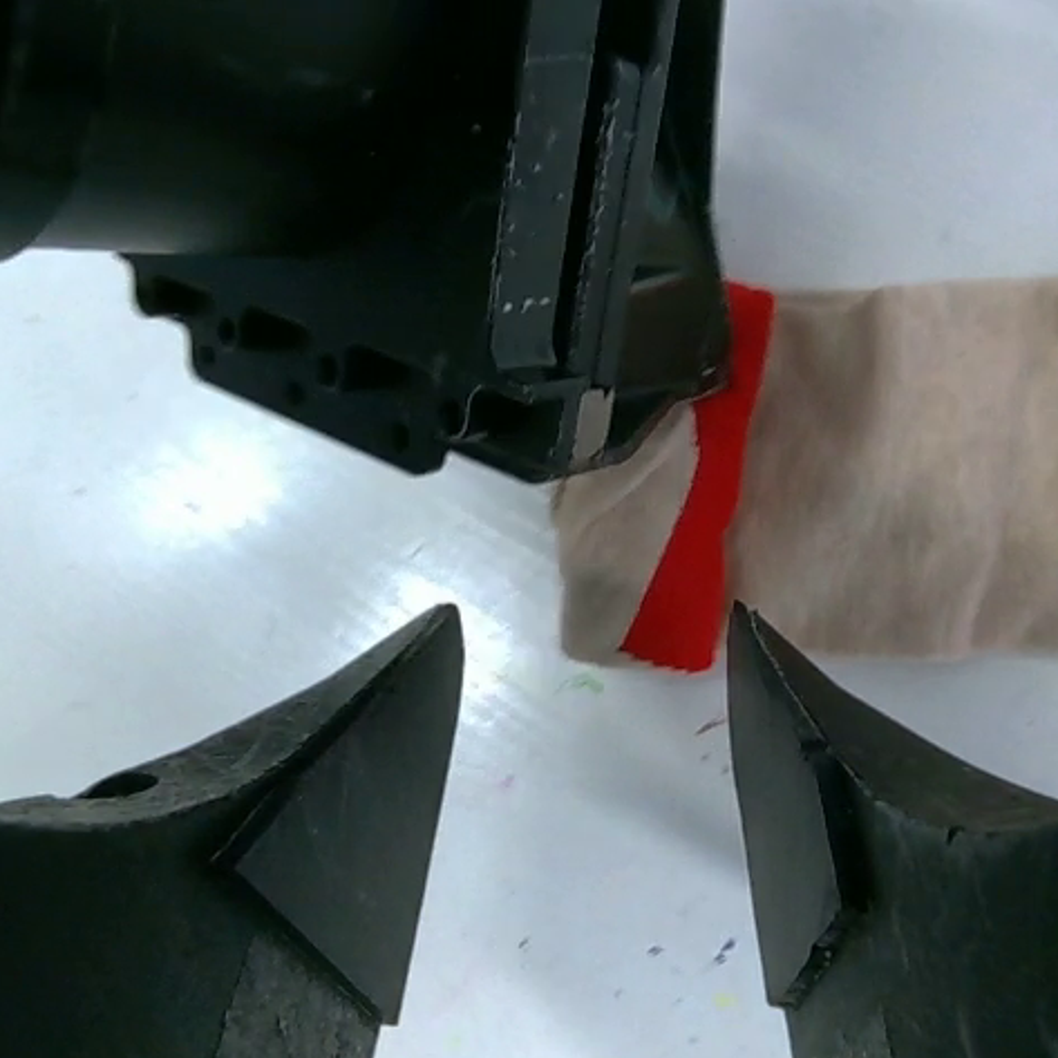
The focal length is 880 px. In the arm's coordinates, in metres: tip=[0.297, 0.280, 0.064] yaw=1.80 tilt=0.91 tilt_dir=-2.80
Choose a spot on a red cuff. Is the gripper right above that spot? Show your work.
Red cuff: at (676, 629)
Where the gripper would land: (620, 617)
Gap right in the image ≈ 0.010 m
Gap up in the image ≈ -0.003 m
Image right, in the arm's axes = (cos(yaw), sin(yaw)) = (cos(1.80), sin(1.80)) = (-0.227, 0.974)
Image up, in the arm's axes = (-sin(yaw), cos(yaw)) = (-0.974, -0.227)
Move = gap right × image right + gap up × image up = 0.010 × (-0.227, 0.974) + (-0.003) × (-0.974, -0.227) = (0.001, 0.010) m
New position = tip + move = (0.297, 0.280) + (0.001, 0.010) = (0.298, 0.290) m
Distance to move = √(0.001² + 0.010²) = 0.010 m
Lined up (within 0.02 m)? 0.010 < 0.02, so yes
